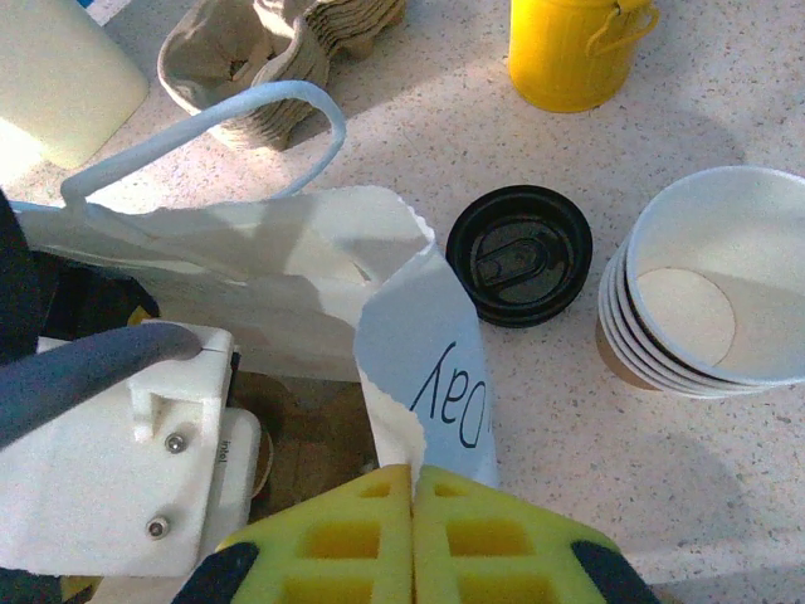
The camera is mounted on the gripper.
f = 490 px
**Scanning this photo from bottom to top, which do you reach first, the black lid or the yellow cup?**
the black lid

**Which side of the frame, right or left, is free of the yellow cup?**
left

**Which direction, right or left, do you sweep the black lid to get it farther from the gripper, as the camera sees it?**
right

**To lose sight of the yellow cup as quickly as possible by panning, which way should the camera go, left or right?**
left

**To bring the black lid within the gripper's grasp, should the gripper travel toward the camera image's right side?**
yes

